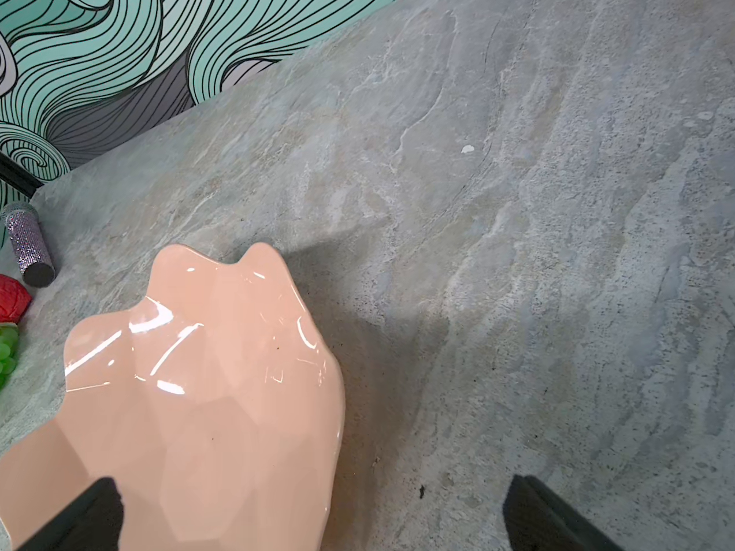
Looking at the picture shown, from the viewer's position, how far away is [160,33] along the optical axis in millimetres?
496

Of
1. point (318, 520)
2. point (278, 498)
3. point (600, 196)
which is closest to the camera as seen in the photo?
point (318, 520)

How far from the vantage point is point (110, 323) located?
272 millimetres

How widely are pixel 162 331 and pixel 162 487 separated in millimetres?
100

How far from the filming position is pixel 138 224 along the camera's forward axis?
446 mm

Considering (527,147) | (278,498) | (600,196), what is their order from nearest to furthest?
(278,498)
(600,196)
(527,147)

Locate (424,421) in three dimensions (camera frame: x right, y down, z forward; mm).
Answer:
(29, 72, 211)

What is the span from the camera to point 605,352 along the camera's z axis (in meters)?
0.20

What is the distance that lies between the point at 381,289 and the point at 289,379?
82 mm

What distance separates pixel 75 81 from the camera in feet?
1.80

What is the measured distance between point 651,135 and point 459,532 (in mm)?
225

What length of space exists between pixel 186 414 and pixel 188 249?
11.2cm

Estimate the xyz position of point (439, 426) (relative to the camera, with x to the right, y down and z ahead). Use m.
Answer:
(0.035, 0.073, 0.208)

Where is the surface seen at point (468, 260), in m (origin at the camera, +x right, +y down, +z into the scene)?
(0.059, -0.009, 0.249)

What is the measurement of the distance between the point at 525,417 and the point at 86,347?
292mm

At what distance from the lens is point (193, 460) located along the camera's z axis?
9.68 inches

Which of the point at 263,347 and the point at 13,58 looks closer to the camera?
the point at 263,347

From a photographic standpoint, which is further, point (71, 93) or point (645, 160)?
point (71, 93)

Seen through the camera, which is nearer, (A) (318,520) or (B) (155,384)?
(A) (318,520)

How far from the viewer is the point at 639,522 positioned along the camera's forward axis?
16.6cm

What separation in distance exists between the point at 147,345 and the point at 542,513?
10.91 inches

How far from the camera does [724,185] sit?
21.7cm

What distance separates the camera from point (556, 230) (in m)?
0.24
